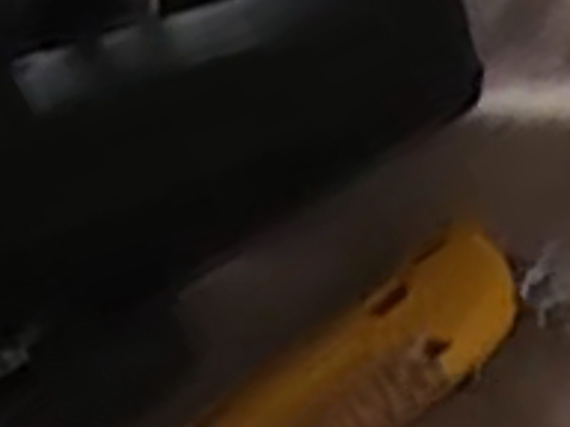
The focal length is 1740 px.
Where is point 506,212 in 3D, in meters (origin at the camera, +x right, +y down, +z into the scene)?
(0.059, 0.000, 0.464)

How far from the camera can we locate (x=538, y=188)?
0.467 metres

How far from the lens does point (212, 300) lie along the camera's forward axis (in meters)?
0.450

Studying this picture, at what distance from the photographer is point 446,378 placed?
0.433 m

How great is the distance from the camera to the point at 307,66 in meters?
0.422

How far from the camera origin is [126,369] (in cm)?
44.2

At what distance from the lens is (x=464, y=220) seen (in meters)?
0.465

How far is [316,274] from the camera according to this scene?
462 mm

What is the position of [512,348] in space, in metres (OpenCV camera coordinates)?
(0.058, 0.035, 0.446)

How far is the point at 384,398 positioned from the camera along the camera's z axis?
426 millimetres

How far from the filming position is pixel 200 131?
41.6 cm

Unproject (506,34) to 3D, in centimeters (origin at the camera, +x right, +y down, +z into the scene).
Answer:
(6.5, -5.3, 51.5)

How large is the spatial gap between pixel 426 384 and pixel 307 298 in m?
0.047
